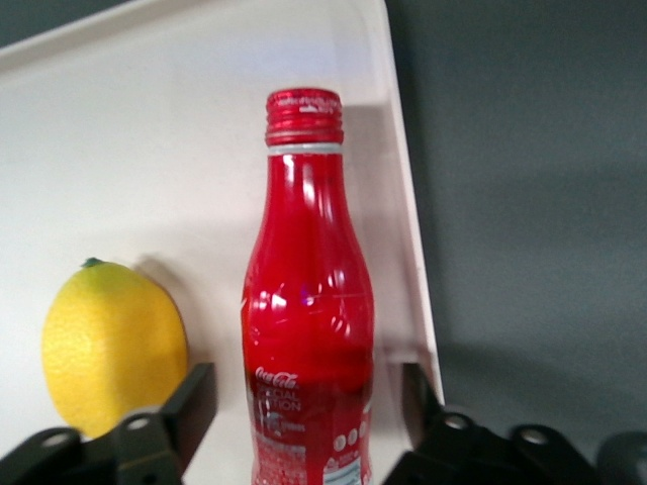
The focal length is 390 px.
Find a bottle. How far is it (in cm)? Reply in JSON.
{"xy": [306, 310], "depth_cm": 13.0}
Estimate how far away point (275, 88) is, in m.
0.17
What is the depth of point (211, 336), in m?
0.20
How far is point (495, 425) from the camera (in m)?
0.17
